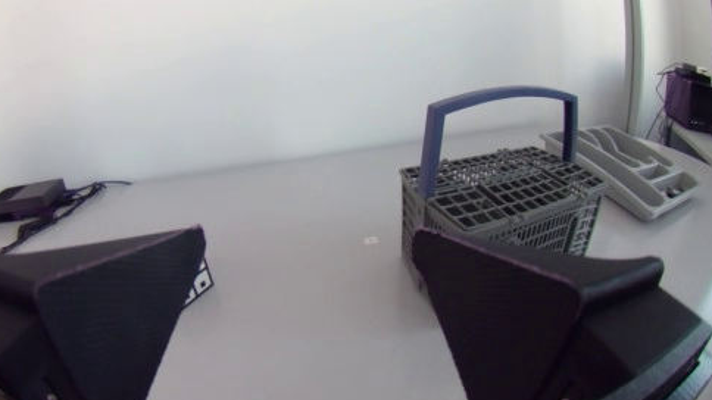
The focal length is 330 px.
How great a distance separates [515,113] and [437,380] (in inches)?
35.03

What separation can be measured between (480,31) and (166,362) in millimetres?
963

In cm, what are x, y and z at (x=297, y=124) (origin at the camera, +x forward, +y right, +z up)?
(76.4, -13.6, 17.8)

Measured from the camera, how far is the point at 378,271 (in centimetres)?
40.8

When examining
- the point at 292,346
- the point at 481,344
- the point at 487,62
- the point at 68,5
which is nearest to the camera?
the point at 481,344

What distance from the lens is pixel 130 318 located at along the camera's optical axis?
5.7cm

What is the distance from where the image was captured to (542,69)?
89.1 centimetres

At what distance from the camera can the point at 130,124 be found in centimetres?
64.6

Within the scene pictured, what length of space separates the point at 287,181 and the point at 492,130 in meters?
0.617

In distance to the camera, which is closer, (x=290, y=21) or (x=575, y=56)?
(x=290, y=21)

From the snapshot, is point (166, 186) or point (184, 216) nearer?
point (184, 216)

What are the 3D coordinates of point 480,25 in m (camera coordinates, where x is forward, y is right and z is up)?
(0.776, 0.356, 0.456)

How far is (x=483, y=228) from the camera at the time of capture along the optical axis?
260 millimetres

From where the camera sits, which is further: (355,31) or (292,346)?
(355,31)

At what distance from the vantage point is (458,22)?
29.80 inches

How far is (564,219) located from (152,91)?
0.804 metres

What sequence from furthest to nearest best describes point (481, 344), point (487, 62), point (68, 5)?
point (487, 62) > point (68, 5) > point (481, 344)

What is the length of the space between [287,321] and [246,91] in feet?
1.803

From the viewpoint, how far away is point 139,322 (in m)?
0.060

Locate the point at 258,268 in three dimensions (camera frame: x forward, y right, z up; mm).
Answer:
(417, -125, -92)

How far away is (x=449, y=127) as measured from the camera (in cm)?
88.0

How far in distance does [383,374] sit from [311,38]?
67.4 cm

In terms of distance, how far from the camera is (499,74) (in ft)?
2.804
